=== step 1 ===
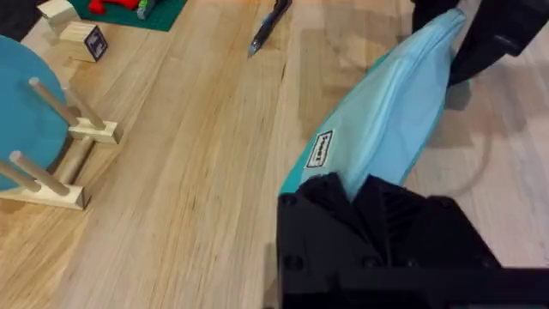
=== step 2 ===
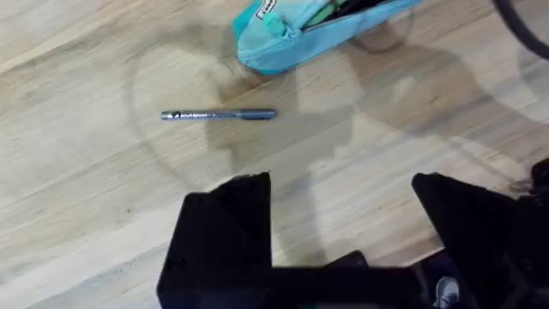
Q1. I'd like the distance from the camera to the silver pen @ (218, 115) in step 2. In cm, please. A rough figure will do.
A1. It's about 40 cm away.

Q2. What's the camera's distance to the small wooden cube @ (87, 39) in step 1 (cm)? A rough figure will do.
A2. 33 cm or so.

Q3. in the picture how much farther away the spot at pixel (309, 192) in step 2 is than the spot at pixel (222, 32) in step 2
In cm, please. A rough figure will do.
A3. Just about 7 cm.

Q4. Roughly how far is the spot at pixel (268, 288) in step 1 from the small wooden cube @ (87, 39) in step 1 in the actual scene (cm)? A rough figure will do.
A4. I'd say 31 cm.

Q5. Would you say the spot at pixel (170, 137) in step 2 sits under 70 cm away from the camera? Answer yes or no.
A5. Yes.

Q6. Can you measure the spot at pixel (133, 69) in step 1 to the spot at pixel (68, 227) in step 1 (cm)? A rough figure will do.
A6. My estimate is 18 cm.

